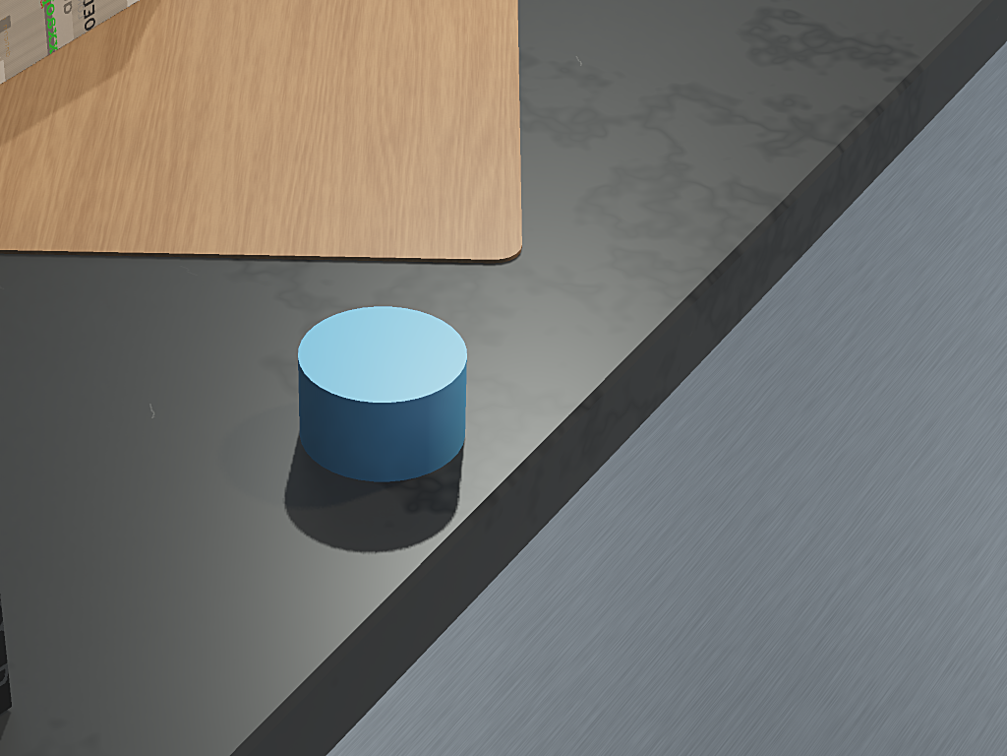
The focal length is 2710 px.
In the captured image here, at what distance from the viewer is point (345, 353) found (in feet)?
2.259

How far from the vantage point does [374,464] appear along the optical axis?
68.2 cm

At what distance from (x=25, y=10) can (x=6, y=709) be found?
11.82 inches

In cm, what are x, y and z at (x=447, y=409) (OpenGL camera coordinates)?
(-1.4, -0.8, -68.3)

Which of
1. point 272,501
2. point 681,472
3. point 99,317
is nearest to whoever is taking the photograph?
point 272,501

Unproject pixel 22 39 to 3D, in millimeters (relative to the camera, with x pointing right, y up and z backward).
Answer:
(-150, 105, -846)

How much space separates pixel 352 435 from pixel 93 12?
0.253 meters

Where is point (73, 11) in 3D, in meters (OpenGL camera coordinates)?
(-0.137, 0.117, -0.863)

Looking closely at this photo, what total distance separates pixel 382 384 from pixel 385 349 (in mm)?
15

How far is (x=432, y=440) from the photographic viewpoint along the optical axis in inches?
26.92

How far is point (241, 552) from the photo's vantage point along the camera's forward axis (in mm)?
661

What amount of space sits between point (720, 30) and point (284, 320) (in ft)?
0.719

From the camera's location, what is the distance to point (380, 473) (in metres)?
0.684

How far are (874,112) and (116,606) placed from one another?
0.323 m

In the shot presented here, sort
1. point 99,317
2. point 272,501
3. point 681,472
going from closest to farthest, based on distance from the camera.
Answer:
1. point 272,501
2. point 99,317
3. point 681,472

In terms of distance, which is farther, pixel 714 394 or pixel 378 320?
pixel 714 394

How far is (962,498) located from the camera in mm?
1892

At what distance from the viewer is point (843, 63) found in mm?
873

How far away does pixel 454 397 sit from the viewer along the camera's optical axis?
68.4 cm

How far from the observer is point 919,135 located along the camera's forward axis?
7.566 ft

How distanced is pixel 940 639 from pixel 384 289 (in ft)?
3.532

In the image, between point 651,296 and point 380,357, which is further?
point 651,296
